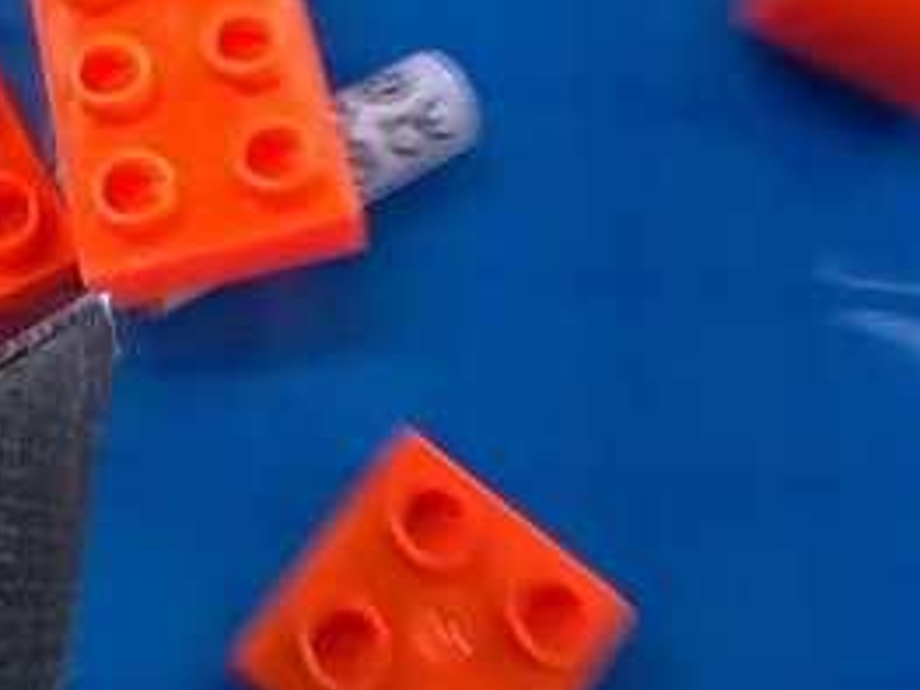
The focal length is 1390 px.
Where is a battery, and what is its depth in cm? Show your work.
Position in the image: (400, 117)
Opposite edges: (383, 72), (431, 169)
Size in the image = sqrt((431 - 383)^2 + (169 - 72)^2) = 108 px
Real size: about 1.3 cm
Depth = focal length * real size / size in the image = 1390 * 1.3 / 108 = 16.7 cm
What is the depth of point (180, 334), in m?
0.162
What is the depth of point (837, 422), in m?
0.173
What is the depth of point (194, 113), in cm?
15.2
